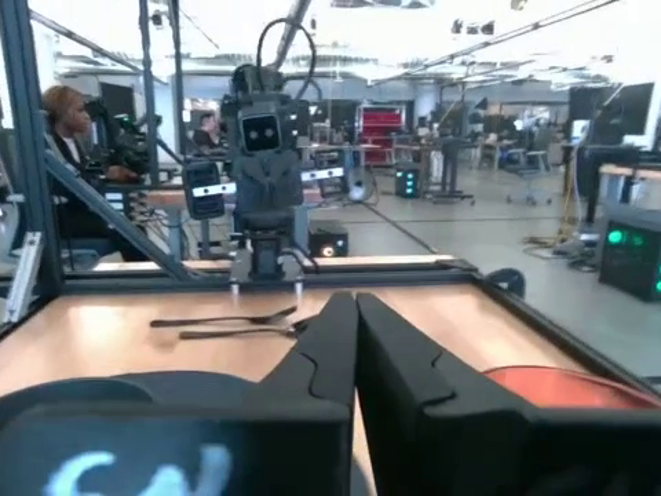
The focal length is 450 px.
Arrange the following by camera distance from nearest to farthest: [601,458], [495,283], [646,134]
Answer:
[601,458] < [495,283] < [646,134]

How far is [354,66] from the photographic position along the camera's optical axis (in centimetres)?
471.7

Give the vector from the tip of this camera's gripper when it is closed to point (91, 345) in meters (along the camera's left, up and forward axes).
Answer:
(0.322, -0.111, 0.464)

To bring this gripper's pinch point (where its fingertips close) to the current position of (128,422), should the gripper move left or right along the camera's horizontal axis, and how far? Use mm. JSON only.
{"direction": "left", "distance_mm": 20}

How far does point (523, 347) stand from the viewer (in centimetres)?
58.8

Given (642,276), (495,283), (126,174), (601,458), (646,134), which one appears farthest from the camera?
(646,134)

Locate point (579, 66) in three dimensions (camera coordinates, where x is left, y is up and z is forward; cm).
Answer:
(-260.5, 190.4, 476.7)

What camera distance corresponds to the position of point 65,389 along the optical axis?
0.360m

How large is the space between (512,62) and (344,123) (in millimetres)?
1875

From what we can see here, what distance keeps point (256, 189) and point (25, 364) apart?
0.357 metres

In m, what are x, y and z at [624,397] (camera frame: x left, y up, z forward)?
(-0.294, -0.149, 0.460)

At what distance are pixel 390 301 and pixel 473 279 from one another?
0.184 m

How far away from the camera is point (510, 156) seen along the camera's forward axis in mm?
4946

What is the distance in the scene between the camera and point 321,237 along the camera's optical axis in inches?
110.11

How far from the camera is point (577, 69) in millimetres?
4795

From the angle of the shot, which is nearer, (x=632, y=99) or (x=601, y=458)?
(x=601, y=458)

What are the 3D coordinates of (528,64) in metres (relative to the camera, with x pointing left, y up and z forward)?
(-2.076, 1.939, 4.762)

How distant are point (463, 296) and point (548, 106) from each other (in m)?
4.924

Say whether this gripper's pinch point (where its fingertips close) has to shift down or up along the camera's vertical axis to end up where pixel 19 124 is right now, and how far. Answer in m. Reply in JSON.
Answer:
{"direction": "up", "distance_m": 0.209}

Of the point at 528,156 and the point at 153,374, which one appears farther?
the point at 528,156

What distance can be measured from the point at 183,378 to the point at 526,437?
20.32 inches

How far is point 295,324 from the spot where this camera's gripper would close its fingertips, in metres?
0.546

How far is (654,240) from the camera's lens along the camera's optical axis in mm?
2723

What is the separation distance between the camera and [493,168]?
5.019 m

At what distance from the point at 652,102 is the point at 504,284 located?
3363 mm

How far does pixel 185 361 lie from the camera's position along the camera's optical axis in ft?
1.767

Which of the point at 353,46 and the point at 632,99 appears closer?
the point at 632,99
